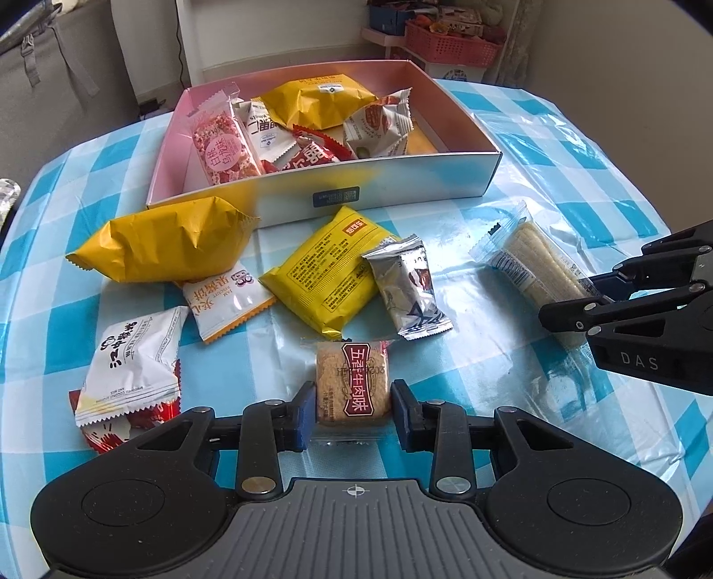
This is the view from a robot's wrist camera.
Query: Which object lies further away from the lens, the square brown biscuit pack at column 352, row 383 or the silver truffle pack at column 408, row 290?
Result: The silver truffle pack.
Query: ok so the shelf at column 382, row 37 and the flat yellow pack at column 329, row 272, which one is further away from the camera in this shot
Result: The shelf.
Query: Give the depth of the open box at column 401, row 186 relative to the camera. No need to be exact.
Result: 23 cm.
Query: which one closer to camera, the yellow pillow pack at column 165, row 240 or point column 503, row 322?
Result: The yellow pillow pack at column 165, row 240.
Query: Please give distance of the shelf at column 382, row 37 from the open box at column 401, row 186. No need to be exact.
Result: 110 cm.
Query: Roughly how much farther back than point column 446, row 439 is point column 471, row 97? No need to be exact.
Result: 29 cm.
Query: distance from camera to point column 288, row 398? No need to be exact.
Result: 17 cm.
